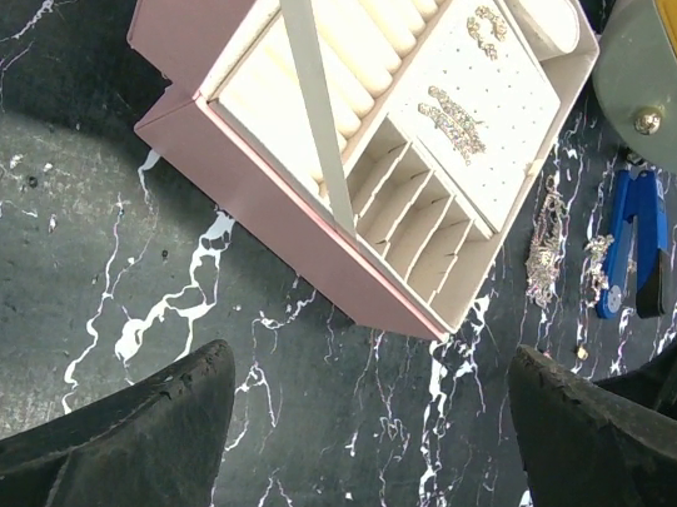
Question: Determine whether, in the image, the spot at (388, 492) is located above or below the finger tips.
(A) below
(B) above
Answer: A

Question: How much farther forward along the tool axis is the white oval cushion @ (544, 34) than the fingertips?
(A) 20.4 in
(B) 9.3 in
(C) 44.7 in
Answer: B

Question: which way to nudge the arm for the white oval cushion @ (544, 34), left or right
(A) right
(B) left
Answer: A

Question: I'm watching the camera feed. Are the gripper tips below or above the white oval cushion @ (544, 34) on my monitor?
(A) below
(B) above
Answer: A

